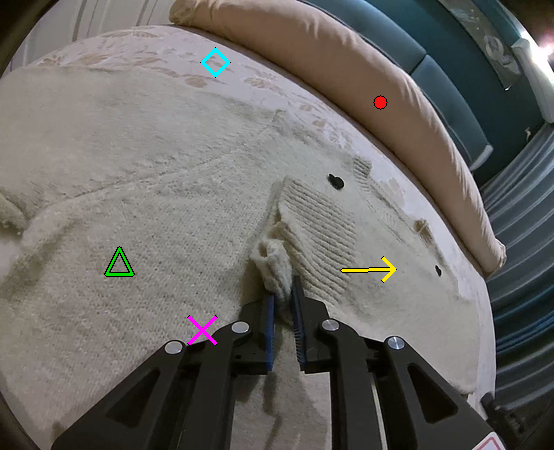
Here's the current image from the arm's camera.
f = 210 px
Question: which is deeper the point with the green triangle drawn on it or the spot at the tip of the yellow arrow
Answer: the spot at the tip of the yellow arrow

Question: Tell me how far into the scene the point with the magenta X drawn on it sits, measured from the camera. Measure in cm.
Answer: 9.1 cm

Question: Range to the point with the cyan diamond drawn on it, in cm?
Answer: 24.1 cm

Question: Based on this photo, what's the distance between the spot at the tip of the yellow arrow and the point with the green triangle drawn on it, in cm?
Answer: 22.7 cm

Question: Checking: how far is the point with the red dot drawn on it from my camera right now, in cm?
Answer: 39.3 cm

